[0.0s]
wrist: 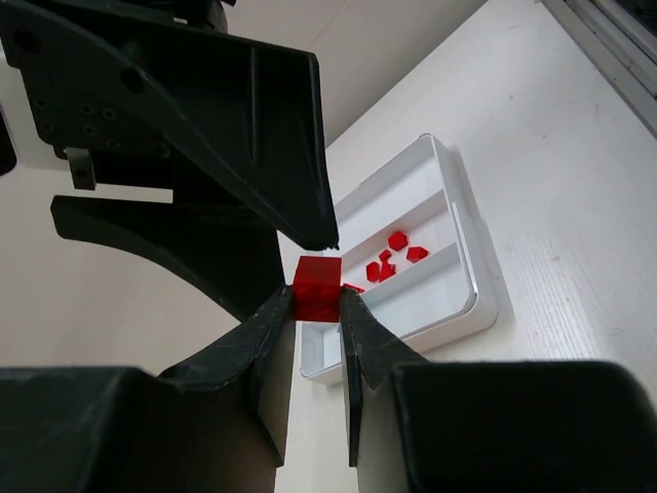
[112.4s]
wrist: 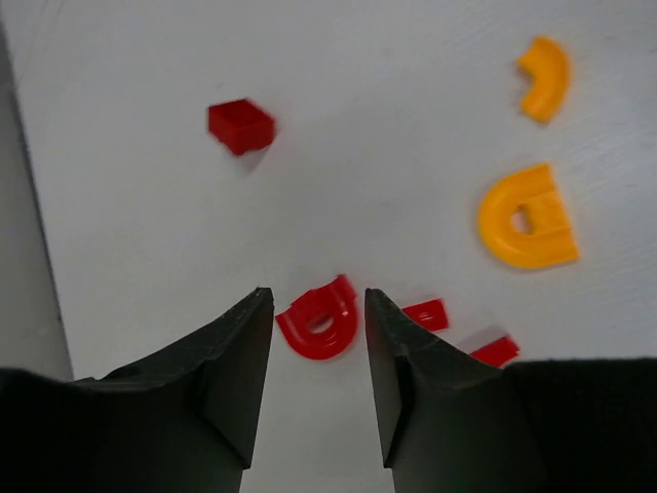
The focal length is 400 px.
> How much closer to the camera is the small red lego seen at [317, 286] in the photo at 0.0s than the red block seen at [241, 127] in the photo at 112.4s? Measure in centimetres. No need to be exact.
11 cm
